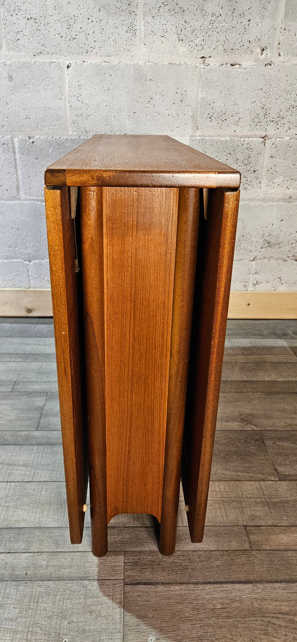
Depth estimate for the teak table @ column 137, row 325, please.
1.1 m

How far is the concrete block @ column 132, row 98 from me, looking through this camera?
2.1 m

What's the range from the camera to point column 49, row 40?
2.1 m

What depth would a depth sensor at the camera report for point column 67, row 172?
1.0 m

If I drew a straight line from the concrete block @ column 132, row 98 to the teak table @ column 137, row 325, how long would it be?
1.3 m

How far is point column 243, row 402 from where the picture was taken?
1.9 m

